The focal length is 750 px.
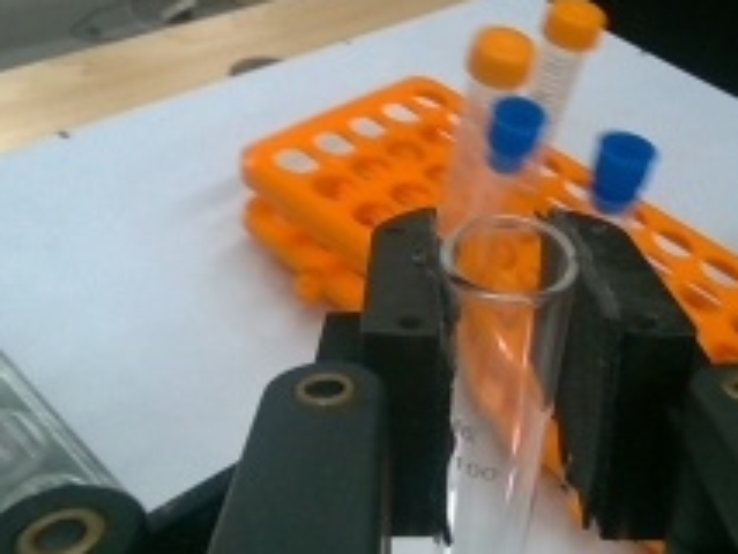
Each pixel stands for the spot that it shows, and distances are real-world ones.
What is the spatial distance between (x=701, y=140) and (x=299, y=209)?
0.302 metres

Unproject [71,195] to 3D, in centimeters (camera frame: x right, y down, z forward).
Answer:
(-13.6, -3.7, 35.2)

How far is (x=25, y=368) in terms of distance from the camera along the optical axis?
28.0 centimetres

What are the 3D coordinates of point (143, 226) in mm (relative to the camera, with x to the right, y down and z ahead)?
(-100, -23, 344)

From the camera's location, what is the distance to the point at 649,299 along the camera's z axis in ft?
0.271

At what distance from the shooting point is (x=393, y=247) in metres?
0.099

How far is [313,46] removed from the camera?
0.532m

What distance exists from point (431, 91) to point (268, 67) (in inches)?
5.26

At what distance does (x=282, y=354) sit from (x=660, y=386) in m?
0.234

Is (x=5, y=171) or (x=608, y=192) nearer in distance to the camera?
(x=608, y=192)

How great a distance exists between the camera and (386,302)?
86 millimetres

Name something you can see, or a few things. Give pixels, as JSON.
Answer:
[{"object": "clear glass tube", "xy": [497, 420]}]

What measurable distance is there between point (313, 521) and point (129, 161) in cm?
34.7

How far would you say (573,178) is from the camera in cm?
33.4

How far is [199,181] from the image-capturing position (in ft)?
1.220

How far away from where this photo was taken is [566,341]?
0.300 ft

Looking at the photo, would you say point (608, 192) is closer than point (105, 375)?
Yes

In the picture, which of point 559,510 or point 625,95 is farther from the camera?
point 625,95
